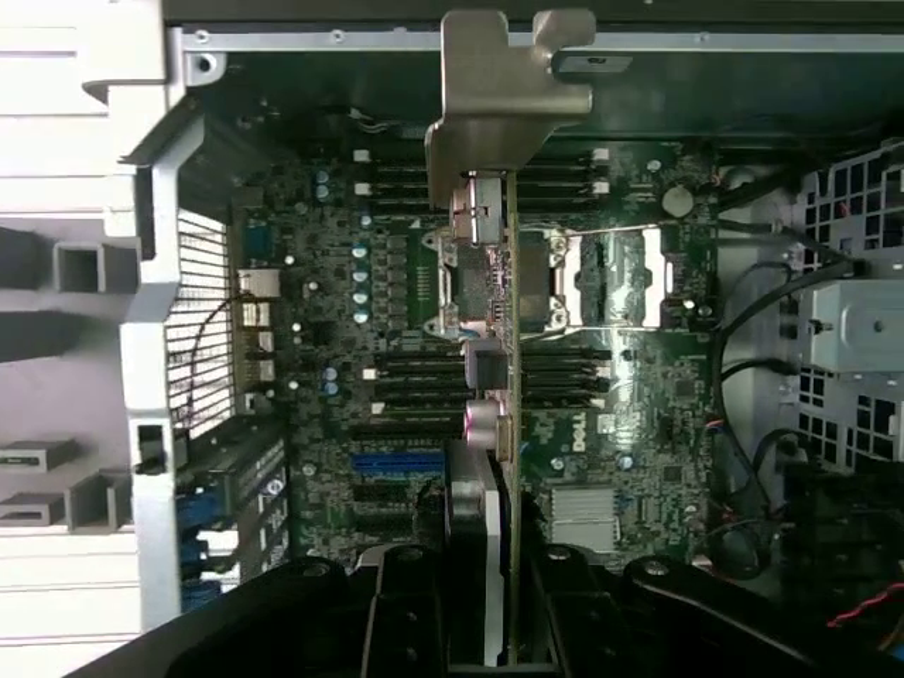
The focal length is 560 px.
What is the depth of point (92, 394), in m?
0.372
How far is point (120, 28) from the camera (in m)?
0.201
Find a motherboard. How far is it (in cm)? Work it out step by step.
Position in the image: (375, 297)
Endpoints: (246, 354), (706, 354)
Span in pixels = 706 − 246 = 460 px
Real span ≈ 29.8 cm
Distance from the camera = focal length × real span ÷ span in pixels = 560 × 29.8 ÷ 460 = 36.3 cm
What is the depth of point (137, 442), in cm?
21.4
